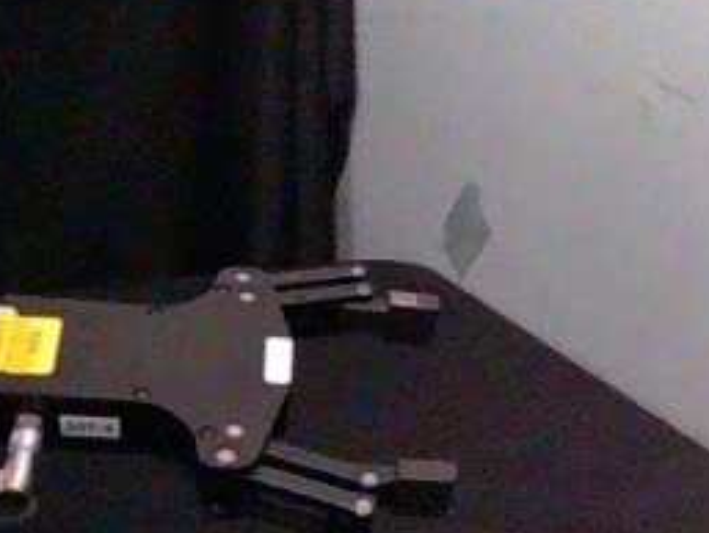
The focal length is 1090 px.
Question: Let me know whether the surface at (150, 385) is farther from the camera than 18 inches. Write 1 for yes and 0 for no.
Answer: 0

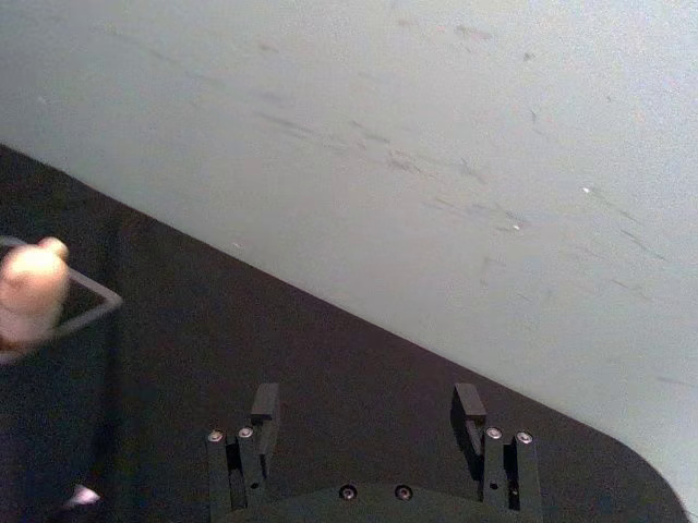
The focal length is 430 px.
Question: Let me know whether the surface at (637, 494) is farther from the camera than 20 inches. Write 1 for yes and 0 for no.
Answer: 0

